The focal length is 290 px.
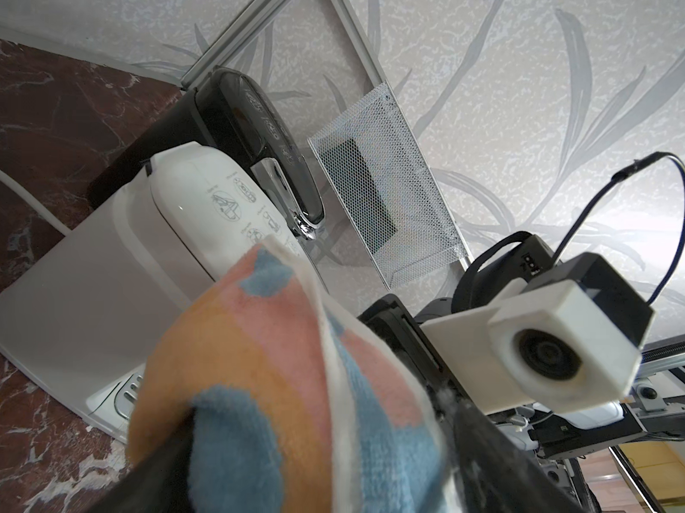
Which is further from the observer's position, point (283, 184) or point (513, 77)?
point (513, 77)

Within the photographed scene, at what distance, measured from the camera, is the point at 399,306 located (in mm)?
162

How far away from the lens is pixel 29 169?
31.0 cm

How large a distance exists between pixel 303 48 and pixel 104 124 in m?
0.418

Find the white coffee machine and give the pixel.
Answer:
[192,196]

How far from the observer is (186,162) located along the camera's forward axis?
7.42 inches

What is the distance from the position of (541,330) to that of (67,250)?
0.274 metres

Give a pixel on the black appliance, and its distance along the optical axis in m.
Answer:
(237, 102), 0.296 m

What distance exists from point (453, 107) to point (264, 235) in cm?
55.6

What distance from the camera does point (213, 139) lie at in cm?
30.3

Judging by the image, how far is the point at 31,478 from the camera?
0.738 ft

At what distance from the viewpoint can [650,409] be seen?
2.091ft

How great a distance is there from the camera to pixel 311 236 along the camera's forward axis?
34.5cm

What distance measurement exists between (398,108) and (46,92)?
52.9 cm

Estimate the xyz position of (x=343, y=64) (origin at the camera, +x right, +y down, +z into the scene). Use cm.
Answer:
(0.2, -38.9, 62.0)

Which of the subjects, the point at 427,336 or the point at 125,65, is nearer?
the point at 427,336

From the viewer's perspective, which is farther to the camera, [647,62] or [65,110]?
[647,62]

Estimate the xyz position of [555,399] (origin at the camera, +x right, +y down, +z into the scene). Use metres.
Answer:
(0.072, 0.045, 0.100)

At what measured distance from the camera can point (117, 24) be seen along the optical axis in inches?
18.19
